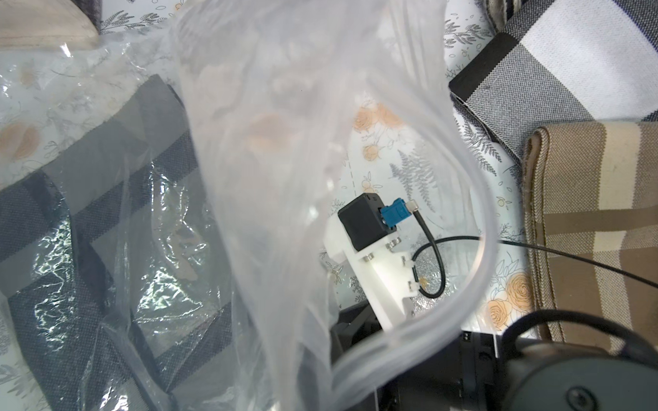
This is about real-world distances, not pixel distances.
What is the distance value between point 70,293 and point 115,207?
3.17 inches

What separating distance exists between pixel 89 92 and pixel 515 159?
49.1 centimetres

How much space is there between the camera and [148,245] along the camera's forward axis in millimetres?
240

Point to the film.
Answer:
[265,167]

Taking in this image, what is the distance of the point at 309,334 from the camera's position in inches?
5.57

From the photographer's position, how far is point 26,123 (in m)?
0.257

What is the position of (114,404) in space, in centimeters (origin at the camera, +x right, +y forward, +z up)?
(-18.5, 22.0, -16.0)

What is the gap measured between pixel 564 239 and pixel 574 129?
0.351 feet

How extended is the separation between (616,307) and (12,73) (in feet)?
2.259

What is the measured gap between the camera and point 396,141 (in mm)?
304

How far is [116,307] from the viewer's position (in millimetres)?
229

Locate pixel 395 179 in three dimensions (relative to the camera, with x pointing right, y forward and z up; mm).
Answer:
(75, 298, 28)

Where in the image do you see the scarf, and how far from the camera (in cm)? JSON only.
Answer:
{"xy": [105, 207], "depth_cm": 24.5}

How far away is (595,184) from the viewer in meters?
0.280

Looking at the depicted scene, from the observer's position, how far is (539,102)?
290 millimetres

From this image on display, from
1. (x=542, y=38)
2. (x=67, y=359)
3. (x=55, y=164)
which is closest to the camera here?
(x=67, y=359)

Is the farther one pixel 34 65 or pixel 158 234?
pixel 34 65

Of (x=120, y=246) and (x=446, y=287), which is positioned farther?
(x=446, y=287)

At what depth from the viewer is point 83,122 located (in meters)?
0.265
